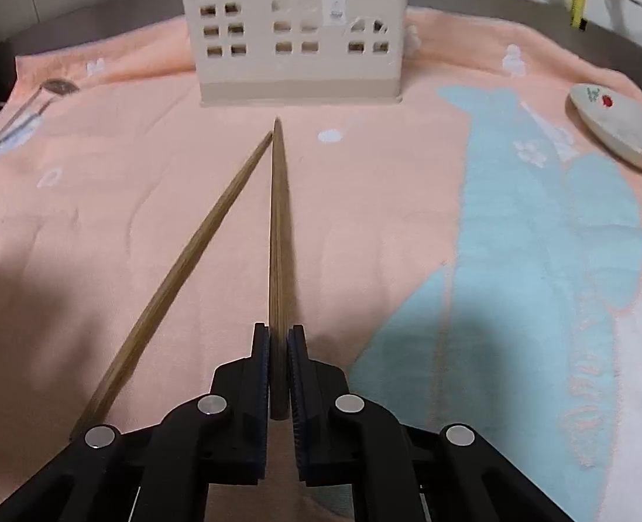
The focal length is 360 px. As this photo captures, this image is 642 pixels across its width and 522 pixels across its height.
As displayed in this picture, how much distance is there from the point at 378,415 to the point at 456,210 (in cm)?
16.1

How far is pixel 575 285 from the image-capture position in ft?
0.56

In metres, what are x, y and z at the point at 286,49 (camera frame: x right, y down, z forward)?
(-0.025, -0.179, 0.268)

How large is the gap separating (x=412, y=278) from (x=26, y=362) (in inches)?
7.91

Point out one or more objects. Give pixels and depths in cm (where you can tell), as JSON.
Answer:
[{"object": "small white dish", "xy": [625, 128]}, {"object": "peach towel", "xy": [391, 198], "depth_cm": 21.5}, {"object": "cream utensil holder", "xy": [297, 40], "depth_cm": 26.0}]

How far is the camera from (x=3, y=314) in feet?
0.48

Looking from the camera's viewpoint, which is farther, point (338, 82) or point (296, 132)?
point (338, 82)

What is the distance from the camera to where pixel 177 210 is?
8.08 inches

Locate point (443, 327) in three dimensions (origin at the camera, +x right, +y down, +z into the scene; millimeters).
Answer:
(57, 30, 157)

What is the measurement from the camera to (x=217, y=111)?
0.963 ft

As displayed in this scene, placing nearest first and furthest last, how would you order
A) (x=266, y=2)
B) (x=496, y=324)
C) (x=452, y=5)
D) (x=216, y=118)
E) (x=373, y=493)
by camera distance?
1. (x=373, y=493)
2. (x=496, y=324)
3. (x=266, y=2)
4. (x=216, y=118)
5. (x=452, y=5)

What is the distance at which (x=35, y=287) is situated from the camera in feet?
0.53

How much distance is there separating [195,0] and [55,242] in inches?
8.77

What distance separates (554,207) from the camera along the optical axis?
8.47 inches

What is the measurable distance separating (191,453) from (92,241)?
175 mm

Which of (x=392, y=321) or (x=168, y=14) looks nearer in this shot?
(x=392, y=321)

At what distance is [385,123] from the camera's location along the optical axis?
281 mm

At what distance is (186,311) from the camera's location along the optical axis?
15.9 cm
